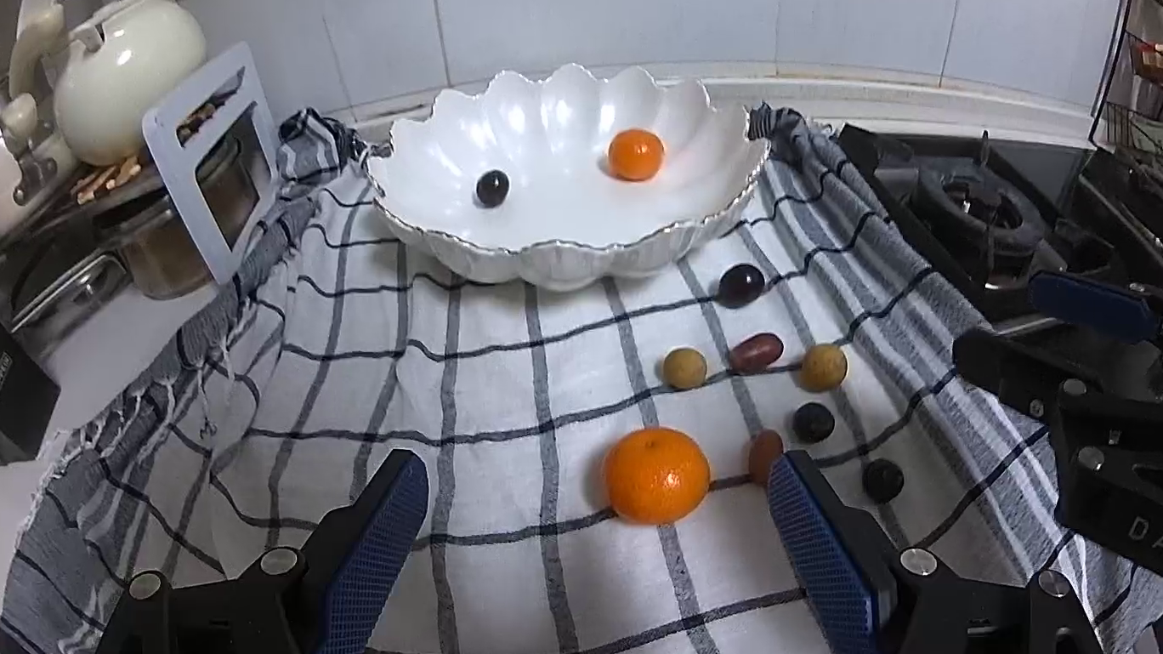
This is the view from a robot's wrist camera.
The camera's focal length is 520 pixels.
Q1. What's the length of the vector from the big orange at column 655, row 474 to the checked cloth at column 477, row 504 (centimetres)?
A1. Around 8.9cm.

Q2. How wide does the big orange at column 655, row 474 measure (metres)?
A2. 0.046m

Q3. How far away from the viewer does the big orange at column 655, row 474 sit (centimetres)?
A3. Somewhere near 20.9cm.

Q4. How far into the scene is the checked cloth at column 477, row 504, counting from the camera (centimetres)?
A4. The camera is 23.5cm from the checked cloth at column 477, row 504.

